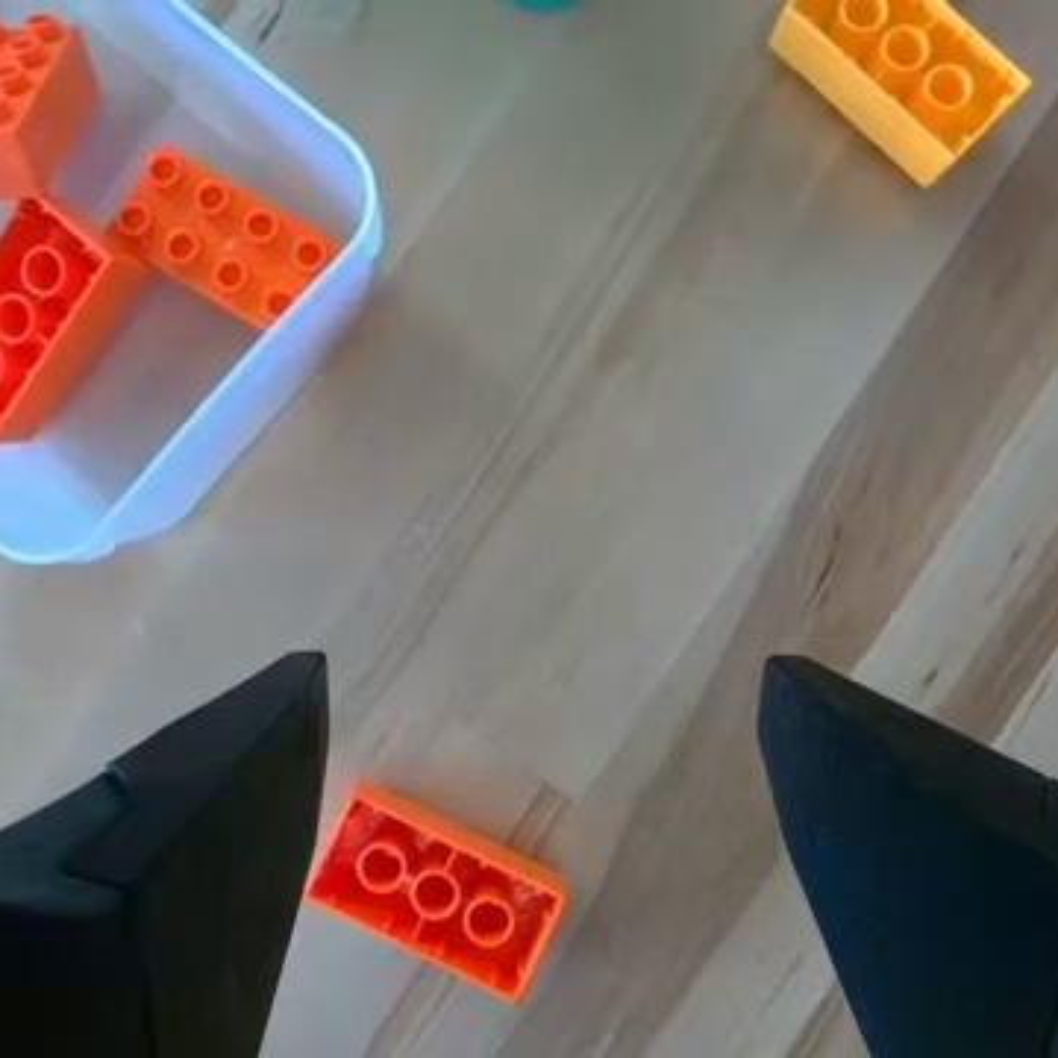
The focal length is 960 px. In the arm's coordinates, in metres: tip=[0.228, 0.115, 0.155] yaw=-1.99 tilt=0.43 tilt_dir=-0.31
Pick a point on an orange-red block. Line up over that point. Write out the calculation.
Orange-red block: at (433, 889)
Spot straight below the gripper: (539, 651)
Gap right in the image ~ -0.029 m
Gap up in the image ~ -0.065 m
Image right, in the arm's axes = (cos(yaw), sin(yaw)) = (cos(-1.99), sin(-1.99)) = (-0.407, -0.913)
Image up, in the arm's axes = (-sin(yaw), cos(yaw)) = (0.913, -0.407)
Move = gap right * image right + gap up * image up = -0.029 * (-0.407, -0.913) + (-0.065) * (0.913, -0.407) = (-0.048, 0.053) m
New position = tip + move = (0.228, 0.115) + (-0.048, 0.053) = (0.180, 0.168) m
Length of the move = sqrt((-0.048)**2 + 0.053**2) = 0.072 m
Lined up already (within 0.02 m)? 0.072 >= 0.02, so no
